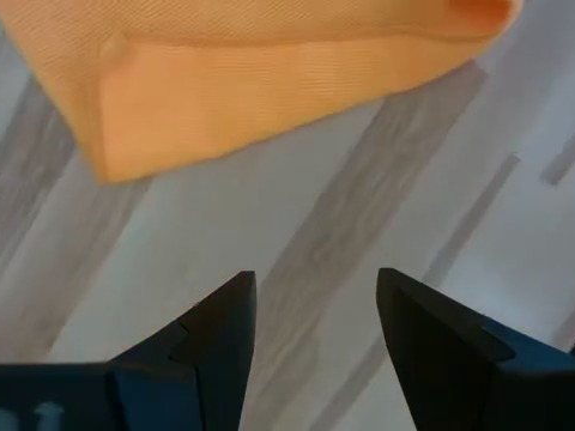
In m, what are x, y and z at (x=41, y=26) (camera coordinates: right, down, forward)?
(-0.125, -0.096, 0.193)

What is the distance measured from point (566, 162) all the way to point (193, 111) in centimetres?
24.2

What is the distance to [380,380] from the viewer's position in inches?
10.71

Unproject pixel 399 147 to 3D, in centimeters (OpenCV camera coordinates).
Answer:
(6.8, -4.1, 23.8)

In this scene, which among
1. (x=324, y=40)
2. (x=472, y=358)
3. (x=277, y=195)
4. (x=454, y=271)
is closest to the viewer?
(x=472, y=358)

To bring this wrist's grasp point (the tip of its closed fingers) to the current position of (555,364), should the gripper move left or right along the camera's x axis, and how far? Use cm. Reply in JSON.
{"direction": "right", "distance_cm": 3.2}

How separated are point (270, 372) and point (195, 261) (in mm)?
92

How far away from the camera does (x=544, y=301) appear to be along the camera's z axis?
280 mm

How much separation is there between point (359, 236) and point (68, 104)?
18.2 centimetres

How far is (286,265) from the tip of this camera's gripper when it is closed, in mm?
134

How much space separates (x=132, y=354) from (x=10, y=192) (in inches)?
7.75

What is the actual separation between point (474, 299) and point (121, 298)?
0.766ft

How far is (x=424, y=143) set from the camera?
9.45 inches

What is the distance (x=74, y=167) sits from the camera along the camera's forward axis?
0.690 feet

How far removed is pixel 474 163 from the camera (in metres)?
0.249

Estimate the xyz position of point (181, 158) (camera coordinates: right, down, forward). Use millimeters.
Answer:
(-58, -31, 211)

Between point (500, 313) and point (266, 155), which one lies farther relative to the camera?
point (500, 313)

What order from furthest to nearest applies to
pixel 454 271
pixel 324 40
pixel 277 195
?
pixel 454 271
pixel 277 195
pixel 324 40

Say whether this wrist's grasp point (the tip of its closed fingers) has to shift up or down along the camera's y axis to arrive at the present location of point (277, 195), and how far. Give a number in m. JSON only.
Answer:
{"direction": "up", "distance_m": 0.032}

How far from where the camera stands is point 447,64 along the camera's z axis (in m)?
0.214

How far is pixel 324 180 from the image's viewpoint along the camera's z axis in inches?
9.25

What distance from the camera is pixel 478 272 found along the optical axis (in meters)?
0.266

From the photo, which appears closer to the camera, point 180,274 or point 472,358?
point 472,358

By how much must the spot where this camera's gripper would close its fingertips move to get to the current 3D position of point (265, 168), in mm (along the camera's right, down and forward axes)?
(-21, -48, 118)

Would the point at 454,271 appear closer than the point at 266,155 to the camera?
No

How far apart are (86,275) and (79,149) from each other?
0.074 meters

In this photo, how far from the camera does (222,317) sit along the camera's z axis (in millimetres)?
74
